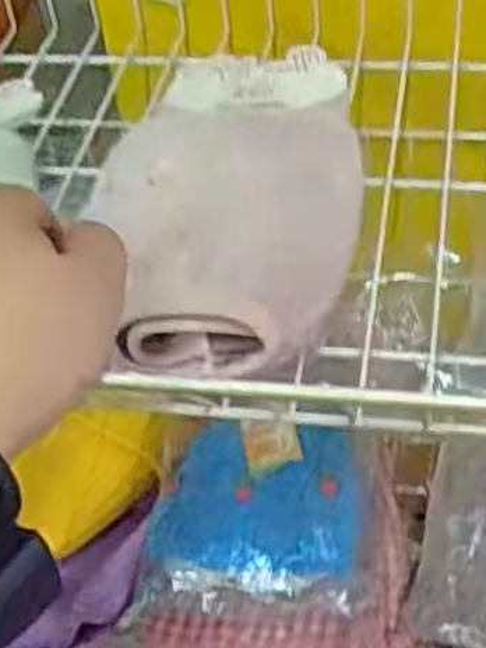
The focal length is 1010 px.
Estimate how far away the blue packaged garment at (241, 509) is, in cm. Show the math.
Opposite edges: (152, 513), (366, 511)
True size ≈ 15.2 cm
Apparent size = sqrt((366 - 152)^2 + (513 - 511)^2) = 214 px
Distance = focal length * true size / apparent size = 1010 * 15.2 / 214 = 71.7 cm
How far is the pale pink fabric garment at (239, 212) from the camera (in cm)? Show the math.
Opposite edges: (223, 56), (223, 377)
True size ≈ 17.3 cm
Apparent size = 377 - 56 = 321 px
Distance = focal length * true size / apparent size = 1010 * 17.3 / 321 = 54.4 cm
